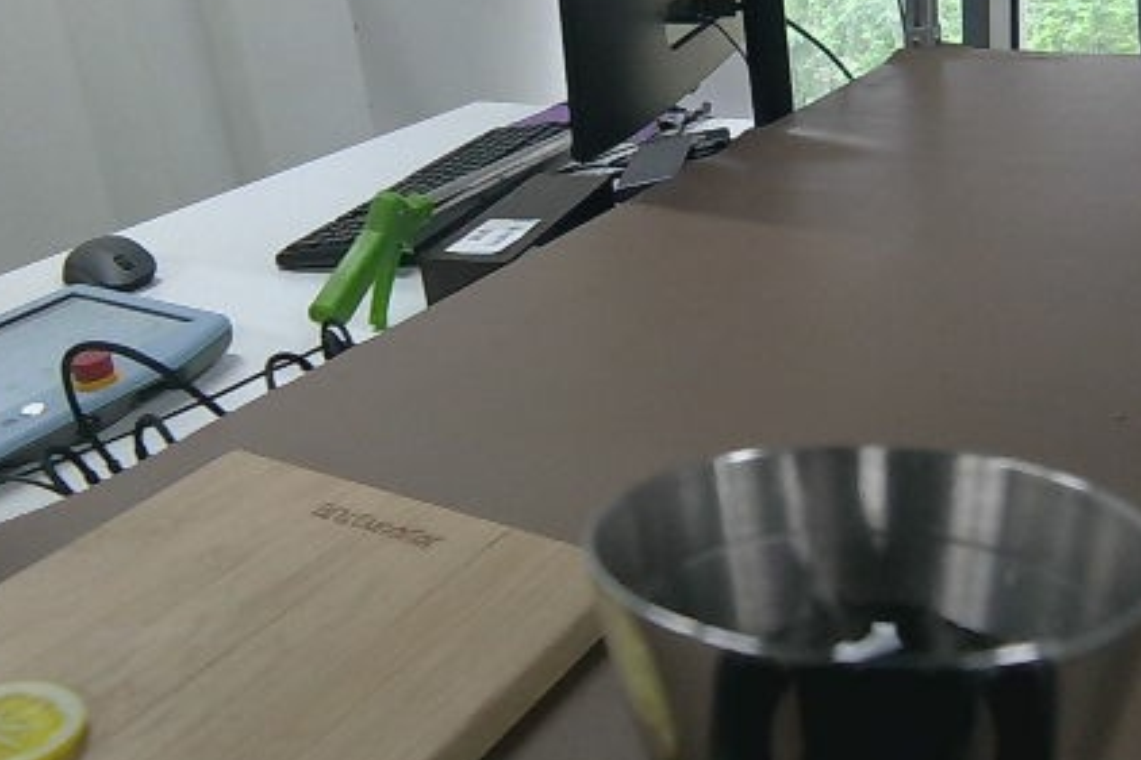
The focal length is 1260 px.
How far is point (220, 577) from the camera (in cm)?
50.7
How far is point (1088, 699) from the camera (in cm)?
16.6
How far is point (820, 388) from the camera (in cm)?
66.2
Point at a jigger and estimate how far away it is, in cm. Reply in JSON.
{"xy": [877, 680], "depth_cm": 15.8}
